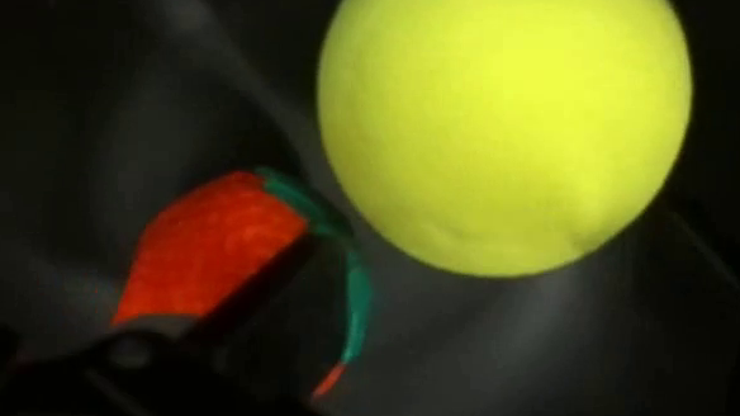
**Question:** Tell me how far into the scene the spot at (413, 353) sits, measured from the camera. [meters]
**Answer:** 0.208 m.

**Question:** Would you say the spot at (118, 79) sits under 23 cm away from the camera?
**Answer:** Yes.

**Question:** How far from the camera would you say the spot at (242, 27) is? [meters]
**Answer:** 0.172 m.

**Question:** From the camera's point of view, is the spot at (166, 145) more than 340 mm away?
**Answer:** No.

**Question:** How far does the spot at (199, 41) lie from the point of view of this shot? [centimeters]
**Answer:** 17.0 cm.

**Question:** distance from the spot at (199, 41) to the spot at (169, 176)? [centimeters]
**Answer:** 2.7 cm.

